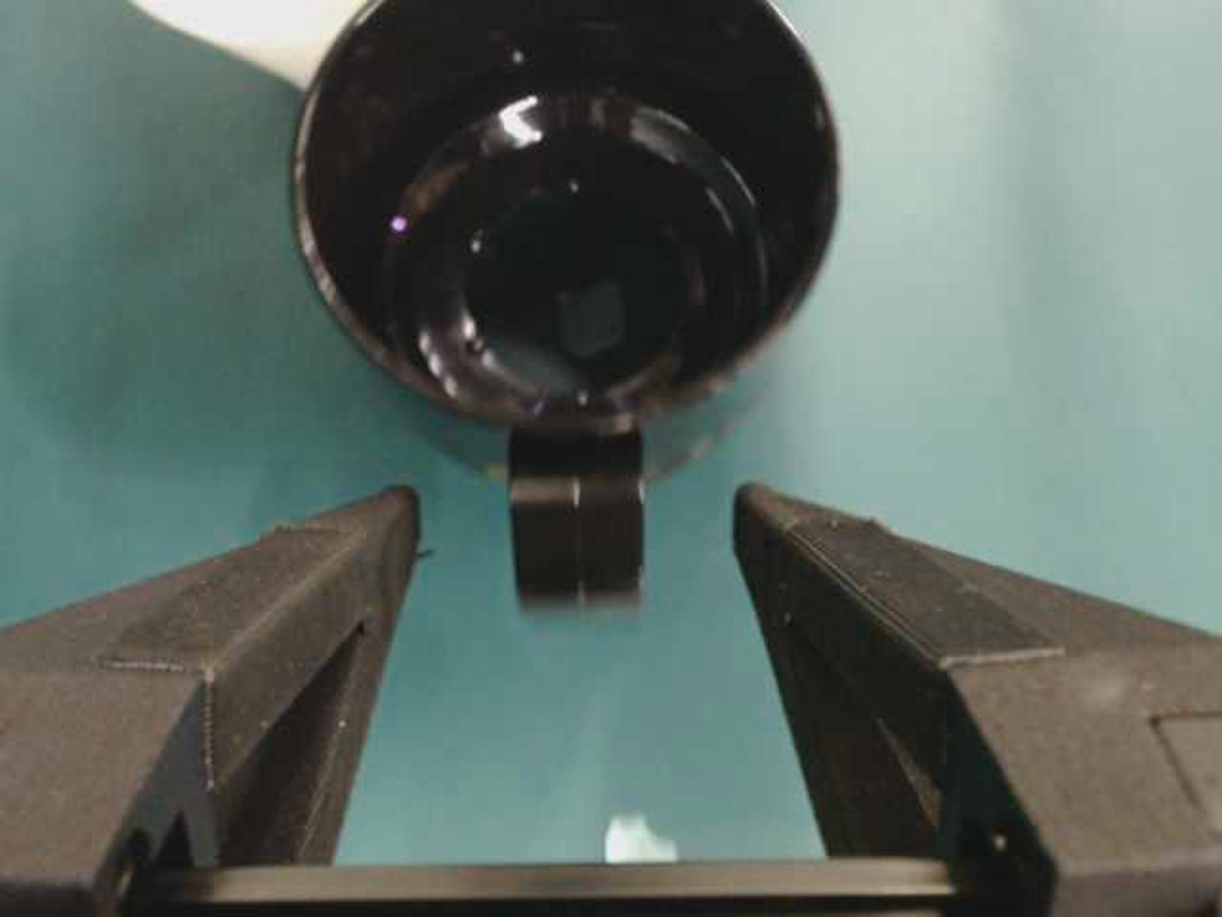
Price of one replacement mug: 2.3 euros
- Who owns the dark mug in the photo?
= The photo doesn't show who owns the mug, so I can't tell.
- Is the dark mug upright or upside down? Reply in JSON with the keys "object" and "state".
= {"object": "mug", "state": "upright"}
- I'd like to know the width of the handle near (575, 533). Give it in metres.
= 0.016
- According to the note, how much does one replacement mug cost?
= One replacement mug costs 2.3 euros.
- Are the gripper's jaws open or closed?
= They are open.
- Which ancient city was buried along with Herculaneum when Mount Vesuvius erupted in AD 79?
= Pompeii
